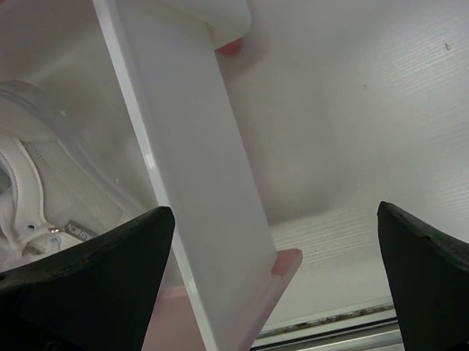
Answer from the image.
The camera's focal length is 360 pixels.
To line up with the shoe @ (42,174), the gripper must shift left.
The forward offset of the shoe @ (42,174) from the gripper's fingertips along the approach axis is 0.099 m.
